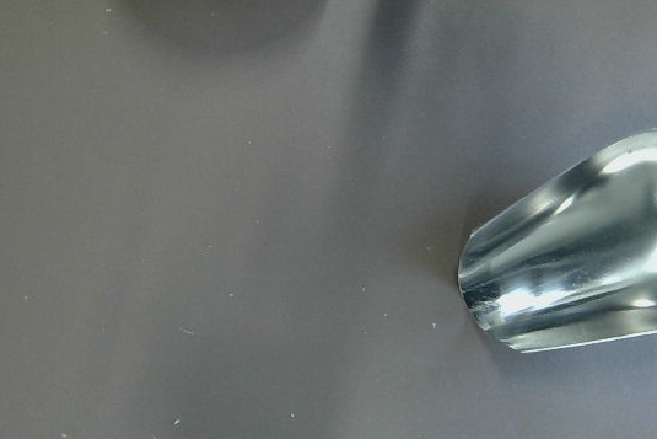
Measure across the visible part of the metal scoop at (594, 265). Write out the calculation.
Real span ≈ 9.5 cm
Endpoints: (577, 164), (607, 341)
Apparent span = √((607 − 577)² + (341 − 164)²) = 180 px
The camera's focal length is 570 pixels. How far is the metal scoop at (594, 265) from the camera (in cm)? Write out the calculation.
Distance from the camera = focal length × real span / apparent span = 570 × 9.5 / 180 = 30.1 cm
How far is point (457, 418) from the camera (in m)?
0.313
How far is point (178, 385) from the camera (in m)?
0.322
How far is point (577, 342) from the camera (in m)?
0.301
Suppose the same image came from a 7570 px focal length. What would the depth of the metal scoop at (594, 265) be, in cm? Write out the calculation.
Distance from the camera = focal length × real span / apparent span = 7570 × 9.5 / 180 = 399.5 cm
